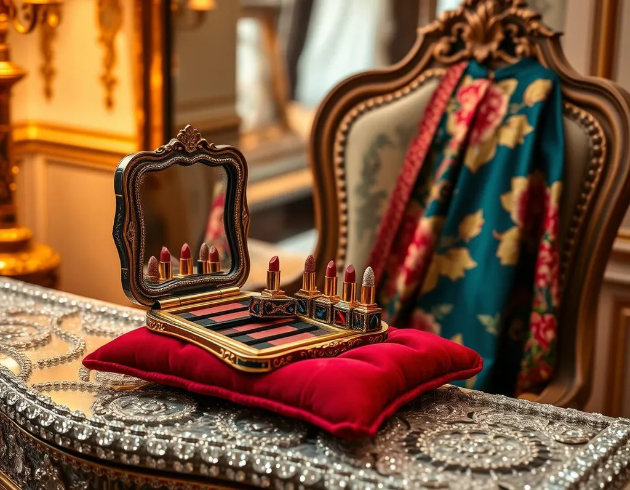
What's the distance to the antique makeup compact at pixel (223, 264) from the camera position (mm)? about 1551 millimetres
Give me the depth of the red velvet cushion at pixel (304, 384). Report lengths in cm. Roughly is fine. about 130 centimetres
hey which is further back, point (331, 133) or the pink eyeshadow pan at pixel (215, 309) point (331, 133)
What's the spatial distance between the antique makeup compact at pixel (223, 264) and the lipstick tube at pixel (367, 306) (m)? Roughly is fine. about 0.22 metres
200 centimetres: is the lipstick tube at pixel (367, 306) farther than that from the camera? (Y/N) N
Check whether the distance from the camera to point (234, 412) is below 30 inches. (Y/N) N
